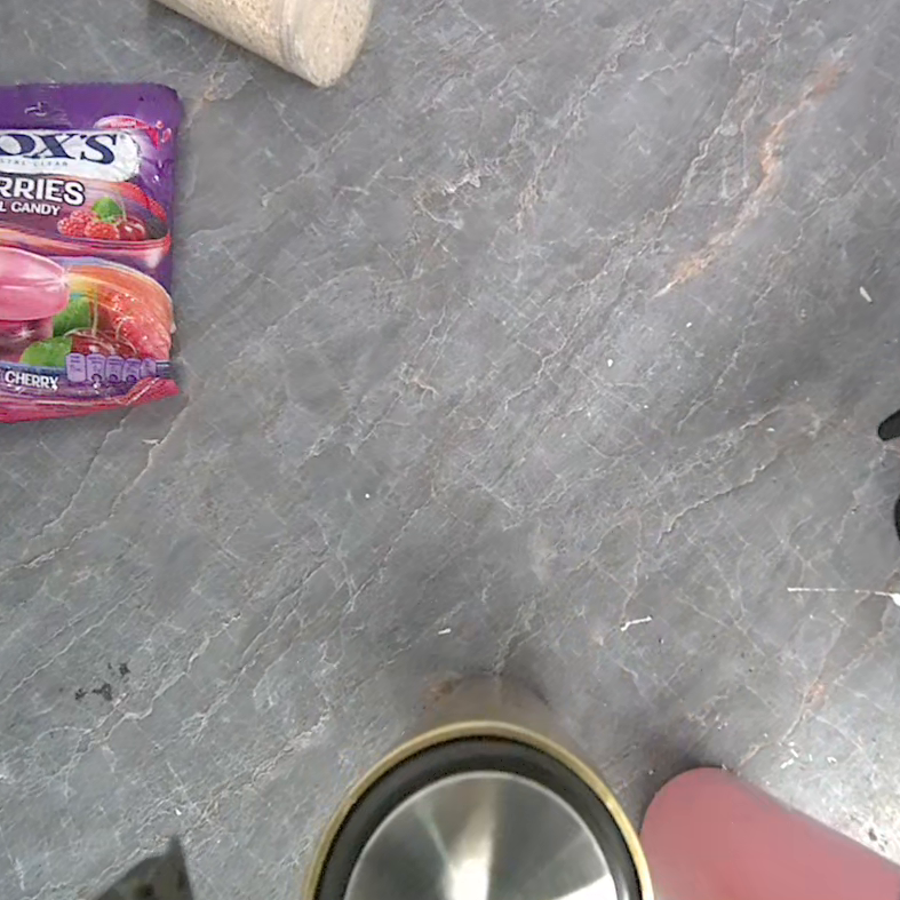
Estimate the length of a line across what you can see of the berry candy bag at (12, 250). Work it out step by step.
Real size: about 16.0 cm
Edge pixels: (10, 421), (14, 86)
Apparent size = sqrt((14 - 10)^2 + (421 - 86)^2) = 335 px
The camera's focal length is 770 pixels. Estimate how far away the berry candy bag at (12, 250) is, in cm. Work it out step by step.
Depth = focal length * real size / apparent size = 770 * 16.0 / 335 = 36.8 cm
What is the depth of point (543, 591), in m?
0.37
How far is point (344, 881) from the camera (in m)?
0.14
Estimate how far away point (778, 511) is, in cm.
38.6
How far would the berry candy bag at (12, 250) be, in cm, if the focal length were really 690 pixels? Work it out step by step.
Depth = focal length * real size / apparent size = 690 * 16.0 / 335 = 33.0 cm
